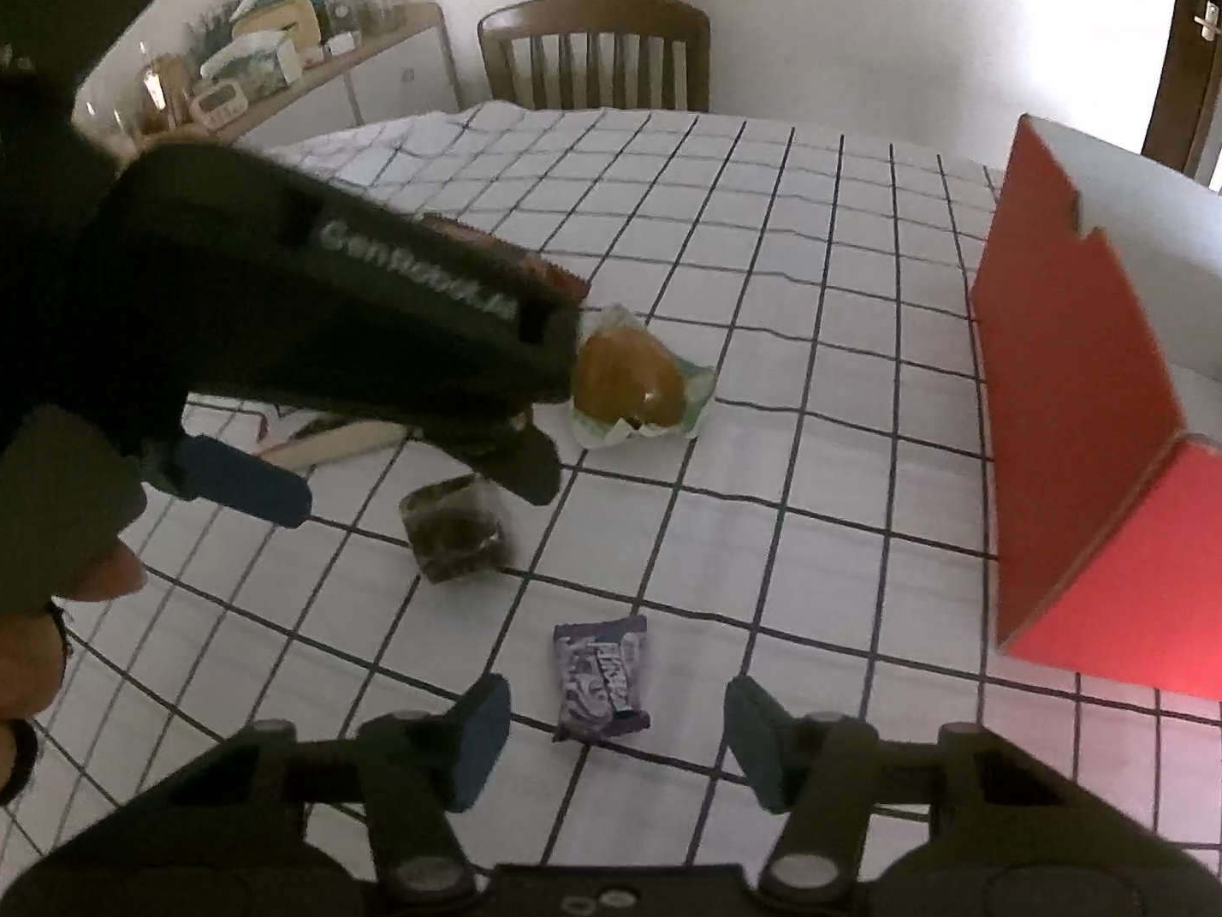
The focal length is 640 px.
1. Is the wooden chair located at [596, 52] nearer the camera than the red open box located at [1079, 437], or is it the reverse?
That's the red open box.
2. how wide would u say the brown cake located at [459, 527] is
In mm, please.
33 millimeters
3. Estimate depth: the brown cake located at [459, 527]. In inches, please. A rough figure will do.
Roughly 8 inches.
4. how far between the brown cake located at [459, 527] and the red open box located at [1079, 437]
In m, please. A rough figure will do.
Around 0.19 meters.
